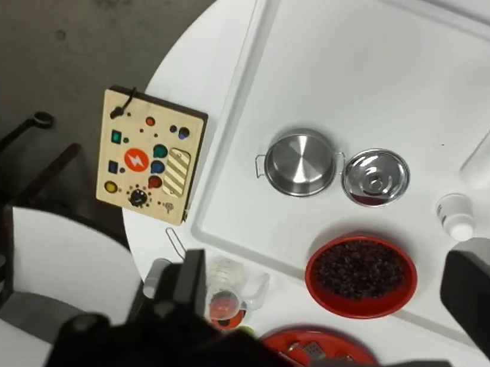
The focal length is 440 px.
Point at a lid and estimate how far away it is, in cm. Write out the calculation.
Location: (375, 177)
Opposite edges: (342, 177), (409, 177)
Size in pixels = 409 − 342 = 67 px
Physical size ≈ 9.2 cm
Depth = focal length × physical size / size in pixels = 440 × 9.2 / 67 = 60.4 cm
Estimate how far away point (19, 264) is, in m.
1.515
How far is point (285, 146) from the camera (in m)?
0.634
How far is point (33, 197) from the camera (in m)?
1.502
